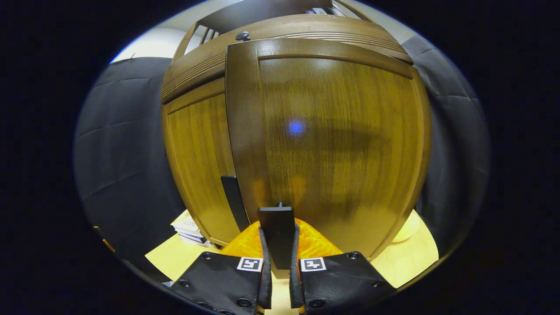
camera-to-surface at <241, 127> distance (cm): 12.3
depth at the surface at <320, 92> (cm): 10.8
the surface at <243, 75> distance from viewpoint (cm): 10.8
